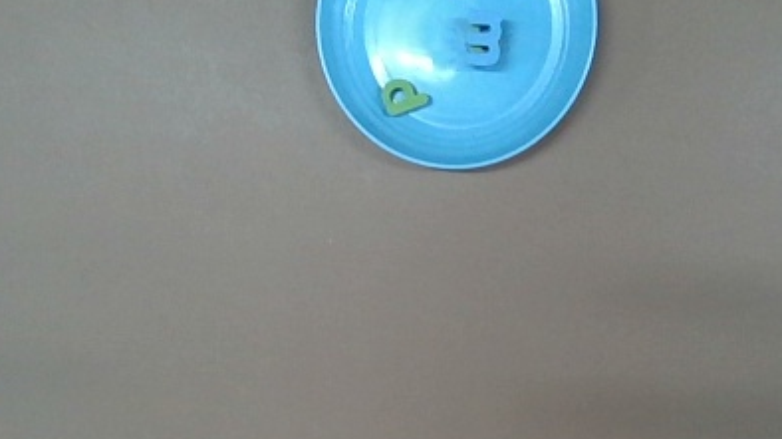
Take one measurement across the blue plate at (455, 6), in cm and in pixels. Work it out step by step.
Actual span ≈ 19.8 cm
Opposite edges: (316, 20), (596, 20)
Span in the image = 596 - 316 = 280 px
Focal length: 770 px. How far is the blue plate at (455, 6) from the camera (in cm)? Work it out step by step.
Distance from the camera = focal length * actual span / span in the image = 770 * 19.8 / 280 = 54.5 cm
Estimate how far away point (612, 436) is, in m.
0.624
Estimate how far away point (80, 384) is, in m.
0.639
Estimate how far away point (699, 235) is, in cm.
58.8
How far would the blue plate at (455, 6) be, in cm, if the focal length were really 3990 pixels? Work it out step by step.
Distance from the camera = focal length * actual span / span in the image = 3990 * 19.8 / 280 = 282.1 cm
